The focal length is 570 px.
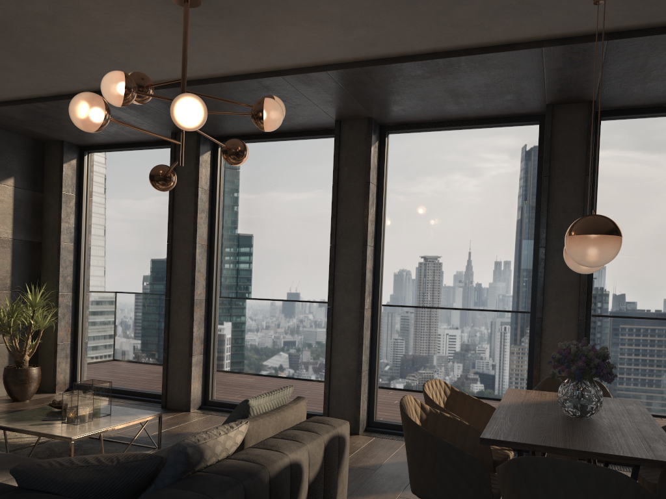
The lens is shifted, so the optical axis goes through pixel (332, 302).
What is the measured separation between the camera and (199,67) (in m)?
4.47

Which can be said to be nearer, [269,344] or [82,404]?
[82,404]

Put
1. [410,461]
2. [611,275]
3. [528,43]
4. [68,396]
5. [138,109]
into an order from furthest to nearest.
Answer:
[138,109] → [611,275] → [68,396] → [528,43] → [410,461]

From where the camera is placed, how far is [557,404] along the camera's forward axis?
3245 millimetres

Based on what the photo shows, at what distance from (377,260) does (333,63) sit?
199 centimetres

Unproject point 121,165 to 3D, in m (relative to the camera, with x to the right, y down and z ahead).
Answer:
(-2.52, -1.63, 6.85)

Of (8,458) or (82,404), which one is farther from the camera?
(82,404)

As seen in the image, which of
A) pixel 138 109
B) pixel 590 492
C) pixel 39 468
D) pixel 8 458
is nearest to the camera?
pixel 590 492

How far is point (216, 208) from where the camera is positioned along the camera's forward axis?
6332 mm

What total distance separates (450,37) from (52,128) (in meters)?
4.57

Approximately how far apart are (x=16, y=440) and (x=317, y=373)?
108 inches

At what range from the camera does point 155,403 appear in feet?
21.4

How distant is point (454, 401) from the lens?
12.0 ft

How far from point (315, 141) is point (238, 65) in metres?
1.63

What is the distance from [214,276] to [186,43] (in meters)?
3.28

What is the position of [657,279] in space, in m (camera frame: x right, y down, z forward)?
(2.72, -0.19, 4.80)

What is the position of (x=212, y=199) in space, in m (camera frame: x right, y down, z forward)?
(-1.33, -1.13, 6.35)

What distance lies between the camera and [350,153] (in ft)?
18.1

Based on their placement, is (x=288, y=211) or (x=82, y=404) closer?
(x=82, y=404)

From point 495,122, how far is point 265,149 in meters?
2.39

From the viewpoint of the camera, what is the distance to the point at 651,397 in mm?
4824

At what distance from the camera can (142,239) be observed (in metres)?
6.74

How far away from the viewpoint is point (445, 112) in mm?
5155
